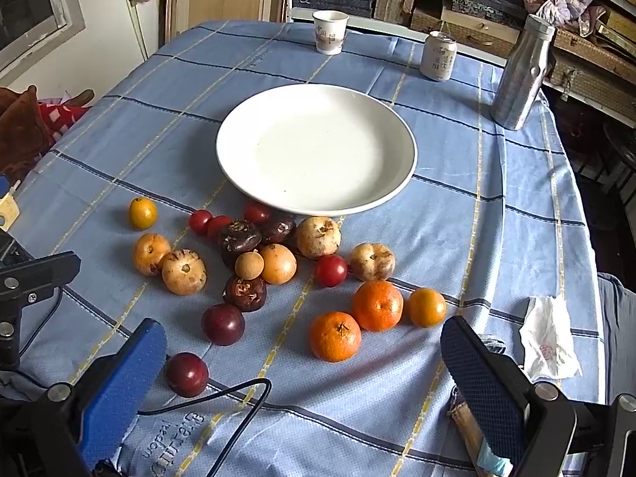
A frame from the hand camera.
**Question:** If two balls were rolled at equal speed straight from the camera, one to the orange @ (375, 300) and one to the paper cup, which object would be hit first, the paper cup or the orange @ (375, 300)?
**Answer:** The orange

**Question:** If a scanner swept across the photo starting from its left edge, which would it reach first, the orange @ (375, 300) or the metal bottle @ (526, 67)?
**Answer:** The orange

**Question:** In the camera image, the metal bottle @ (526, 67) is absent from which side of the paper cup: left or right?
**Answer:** Left

